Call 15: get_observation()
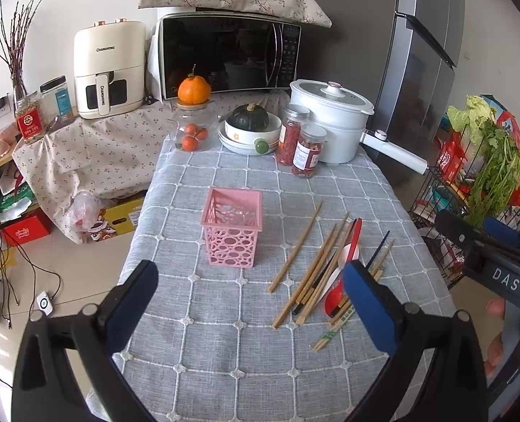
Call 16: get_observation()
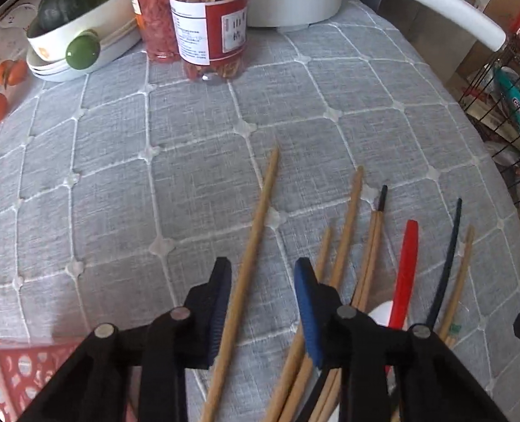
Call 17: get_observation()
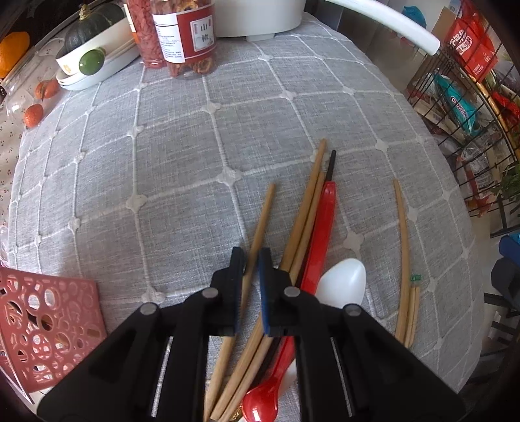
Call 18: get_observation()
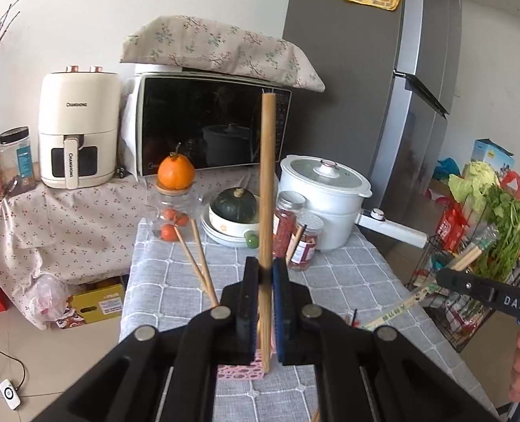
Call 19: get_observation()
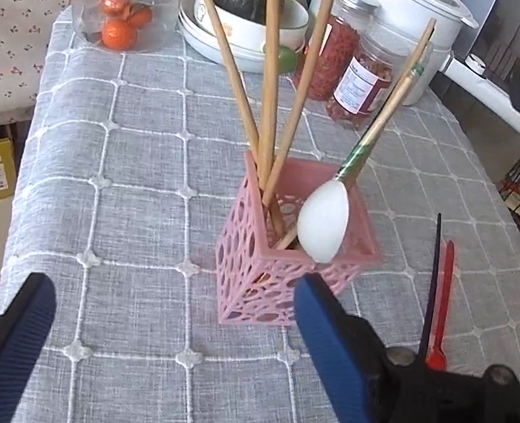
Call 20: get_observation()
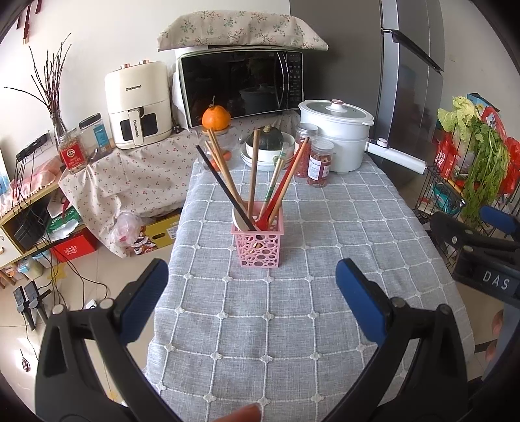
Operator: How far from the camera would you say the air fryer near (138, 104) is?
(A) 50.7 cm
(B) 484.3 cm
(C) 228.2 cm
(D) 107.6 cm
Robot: (A)
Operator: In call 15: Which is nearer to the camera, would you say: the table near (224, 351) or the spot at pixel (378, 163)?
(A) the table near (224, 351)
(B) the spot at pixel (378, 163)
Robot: (A)
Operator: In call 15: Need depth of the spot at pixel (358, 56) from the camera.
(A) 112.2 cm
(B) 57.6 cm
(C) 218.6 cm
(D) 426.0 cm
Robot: (B)
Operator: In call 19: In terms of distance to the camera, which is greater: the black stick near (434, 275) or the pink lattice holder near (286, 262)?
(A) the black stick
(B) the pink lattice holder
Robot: (A)
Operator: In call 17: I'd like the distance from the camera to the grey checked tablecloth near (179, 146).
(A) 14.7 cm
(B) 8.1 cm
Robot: (A)
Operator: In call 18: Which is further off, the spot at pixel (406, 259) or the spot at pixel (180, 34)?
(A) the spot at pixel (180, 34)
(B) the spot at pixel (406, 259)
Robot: (B)
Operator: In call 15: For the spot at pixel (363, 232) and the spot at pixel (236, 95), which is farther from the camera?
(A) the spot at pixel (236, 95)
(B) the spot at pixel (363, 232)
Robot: (A)
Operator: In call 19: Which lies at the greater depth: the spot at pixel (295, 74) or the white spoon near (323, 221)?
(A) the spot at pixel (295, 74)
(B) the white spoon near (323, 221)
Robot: (A)
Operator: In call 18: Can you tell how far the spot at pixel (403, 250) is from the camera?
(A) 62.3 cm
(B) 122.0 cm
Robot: (B)
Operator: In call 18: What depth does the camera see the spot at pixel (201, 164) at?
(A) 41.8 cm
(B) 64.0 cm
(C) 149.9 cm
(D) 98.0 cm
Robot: (B)
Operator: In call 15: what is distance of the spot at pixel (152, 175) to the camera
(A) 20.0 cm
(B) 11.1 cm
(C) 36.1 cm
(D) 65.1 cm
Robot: (D)
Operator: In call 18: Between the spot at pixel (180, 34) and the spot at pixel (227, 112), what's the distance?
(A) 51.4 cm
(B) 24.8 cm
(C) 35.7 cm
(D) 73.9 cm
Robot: (B)
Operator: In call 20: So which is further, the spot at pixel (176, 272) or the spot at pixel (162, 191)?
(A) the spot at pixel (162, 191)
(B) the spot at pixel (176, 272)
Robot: (A)
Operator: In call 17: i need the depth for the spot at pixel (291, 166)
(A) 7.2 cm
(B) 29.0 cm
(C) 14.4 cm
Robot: (C)
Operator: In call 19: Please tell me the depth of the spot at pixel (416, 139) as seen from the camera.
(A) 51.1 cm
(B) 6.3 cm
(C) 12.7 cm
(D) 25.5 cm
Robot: (A)
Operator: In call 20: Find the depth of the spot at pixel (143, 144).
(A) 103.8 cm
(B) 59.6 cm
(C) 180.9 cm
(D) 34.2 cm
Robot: (B)
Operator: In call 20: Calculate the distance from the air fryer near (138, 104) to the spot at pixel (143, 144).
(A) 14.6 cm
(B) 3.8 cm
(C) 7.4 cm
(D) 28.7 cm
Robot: (A)
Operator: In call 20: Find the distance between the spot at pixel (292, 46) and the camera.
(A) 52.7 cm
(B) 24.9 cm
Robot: (A)
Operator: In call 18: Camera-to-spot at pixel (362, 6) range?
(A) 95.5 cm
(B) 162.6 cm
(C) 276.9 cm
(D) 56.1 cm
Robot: (D)
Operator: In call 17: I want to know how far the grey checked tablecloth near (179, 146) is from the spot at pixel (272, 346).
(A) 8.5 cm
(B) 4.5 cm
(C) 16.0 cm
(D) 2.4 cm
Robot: (C)
